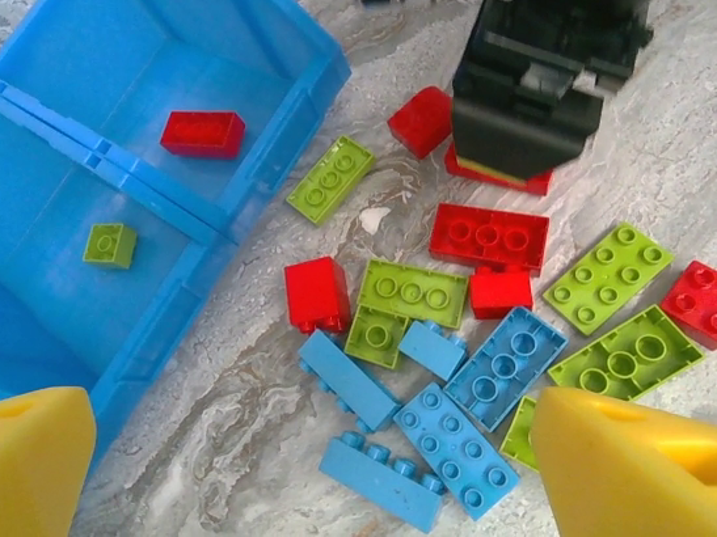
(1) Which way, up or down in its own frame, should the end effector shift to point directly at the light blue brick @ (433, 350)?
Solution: down
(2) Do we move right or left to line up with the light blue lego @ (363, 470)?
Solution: right
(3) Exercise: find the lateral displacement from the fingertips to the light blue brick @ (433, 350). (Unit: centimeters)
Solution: right by 6.7 centimeters
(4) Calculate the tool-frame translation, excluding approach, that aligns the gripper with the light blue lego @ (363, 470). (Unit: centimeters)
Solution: right by 2.9 centimeters; down by 16.3 centimeters
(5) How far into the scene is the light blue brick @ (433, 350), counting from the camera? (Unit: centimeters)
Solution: approximately 27.9 centimeters
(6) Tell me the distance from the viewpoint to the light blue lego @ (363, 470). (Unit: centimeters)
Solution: approximately 27.0 centimeters
